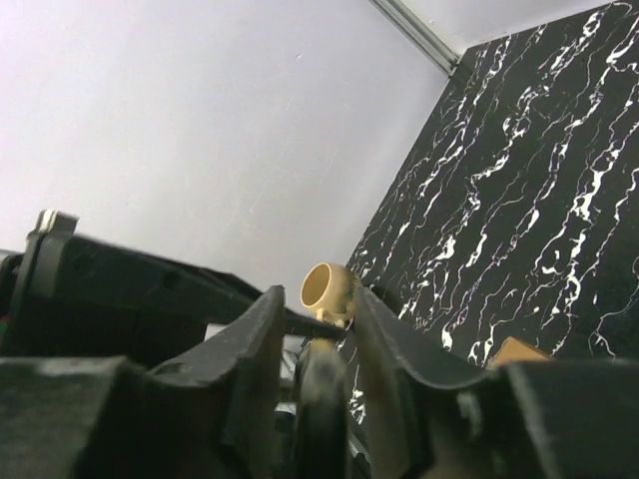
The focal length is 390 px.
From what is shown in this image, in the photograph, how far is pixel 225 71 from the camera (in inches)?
27.41

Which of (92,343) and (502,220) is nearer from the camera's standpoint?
(92,343)

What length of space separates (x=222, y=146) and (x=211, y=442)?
2.343 ft

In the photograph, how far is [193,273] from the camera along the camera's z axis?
193mm

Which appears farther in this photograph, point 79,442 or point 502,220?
point 502,220

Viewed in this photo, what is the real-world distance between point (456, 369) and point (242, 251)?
0.730m

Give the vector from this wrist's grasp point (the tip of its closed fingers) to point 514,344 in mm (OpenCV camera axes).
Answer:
(179, 75, 212)

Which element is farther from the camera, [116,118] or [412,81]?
[412,81]

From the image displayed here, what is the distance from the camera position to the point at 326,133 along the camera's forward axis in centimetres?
79.3

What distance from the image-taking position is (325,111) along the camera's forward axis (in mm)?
783

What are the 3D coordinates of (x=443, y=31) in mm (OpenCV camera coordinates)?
(249, -440, 803)

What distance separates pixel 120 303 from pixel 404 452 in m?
0.115

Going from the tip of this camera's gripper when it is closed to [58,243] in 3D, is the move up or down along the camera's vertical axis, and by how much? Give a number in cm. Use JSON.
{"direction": "up", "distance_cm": 1.9}

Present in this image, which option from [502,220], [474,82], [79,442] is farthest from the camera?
[474,82]

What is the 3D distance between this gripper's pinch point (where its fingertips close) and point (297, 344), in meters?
0.685

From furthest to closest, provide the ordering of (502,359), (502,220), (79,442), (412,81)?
(412,81)
(502,220)
(502,359)
(79,442)

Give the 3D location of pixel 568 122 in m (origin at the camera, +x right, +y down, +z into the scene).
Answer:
(0.325, -0.161, 0.514)

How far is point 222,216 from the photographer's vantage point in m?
0.748

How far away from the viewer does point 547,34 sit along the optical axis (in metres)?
0.624

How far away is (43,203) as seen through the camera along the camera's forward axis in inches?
24.97

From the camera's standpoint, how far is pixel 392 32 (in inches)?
31.54

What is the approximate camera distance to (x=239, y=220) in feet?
2.497

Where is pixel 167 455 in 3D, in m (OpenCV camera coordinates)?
(-0.021, 0.028, 0.051)

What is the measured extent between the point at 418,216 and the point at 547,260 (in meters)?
0.260

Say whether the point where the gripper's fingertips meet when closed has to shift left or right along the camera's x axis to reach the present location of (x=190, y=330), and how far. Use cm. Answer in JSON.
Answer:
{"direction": "left", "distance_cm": 6.4}

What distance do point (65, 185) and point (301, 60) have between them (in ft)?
1.546

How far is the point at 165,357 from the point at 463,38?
2.793 feet
